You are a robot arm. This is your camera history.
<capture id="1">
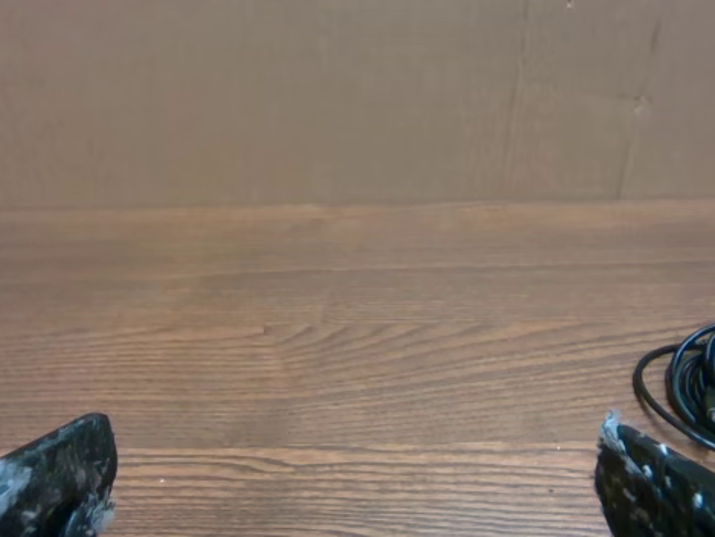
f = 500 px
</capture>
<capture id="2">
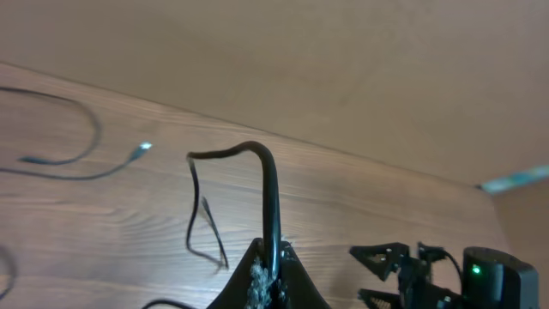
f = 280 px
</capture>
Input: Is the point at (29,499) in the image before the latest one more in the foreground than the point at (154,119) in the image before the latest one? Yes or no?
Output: yes
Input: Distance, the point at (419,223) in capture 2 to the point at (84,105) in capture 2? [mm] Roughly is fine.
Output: approximately 898 mm
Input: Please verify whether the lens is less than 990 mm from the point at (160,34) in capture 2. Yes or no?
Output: yes
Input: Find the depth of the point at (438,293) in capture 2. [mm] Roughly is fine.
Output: approximately 385 mm
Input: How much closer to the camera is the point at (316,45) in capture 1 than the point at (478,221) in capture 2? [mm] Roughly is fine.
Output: 369 mm
